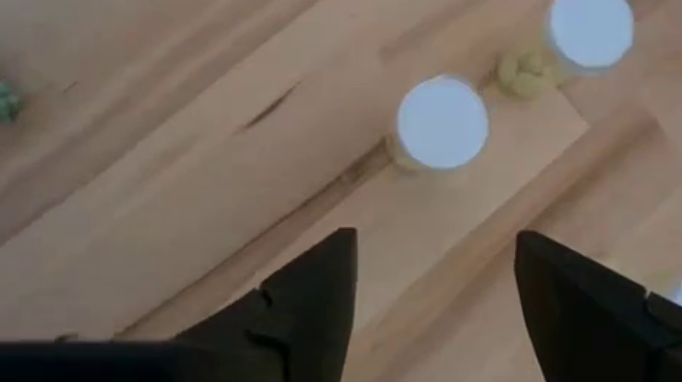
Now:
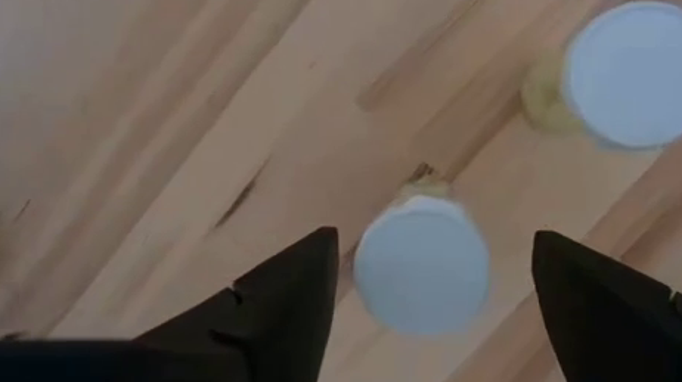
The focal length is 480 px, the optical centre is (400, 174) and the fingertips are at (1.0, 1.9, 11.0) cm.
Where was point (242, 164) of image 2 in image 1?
[277, 82]
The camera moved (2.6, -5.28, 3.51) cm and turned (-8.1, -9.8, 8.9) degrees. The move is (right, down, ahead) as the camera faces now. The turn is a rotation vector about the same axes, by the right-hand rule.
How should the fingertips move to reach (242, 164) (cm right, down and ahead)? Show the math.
Match in image 1: (277, 82)
Lens distortion: small
With the camera's turn undone = (277, 82) rotated by (8.1, 9.8, -8.9) degrees = (341, 28)
Parallax in y = 28 - 164 = -136 px
Pixels from centre = 28 - 174 = -146 px
Depth = (focal length * move down - pixels from centre * move ahead) / parallax = (480 * (-5.28) - (-146) * 3.51) / (-136) = (-2534.4 - (-512.46)) / (-136) = -2021.94 / (-136) = 14.9 cm
Right of the camera = (x - centre x) * depth / focal length = (242 - 400) * 14.9 / 480 = -4.9 cm
Down from the camera = (y - centre y) * depth / focal length = (164 - 174) * 14.9 / 480 = -0.3 cm
From the fingertips = (right, down, depth) - fingertips = (-4.9, -0.3, 14.9) - (1.0, 1.9, 11.0) = (-5.9, -2.2, 3.9) cm
Between the fingers? no
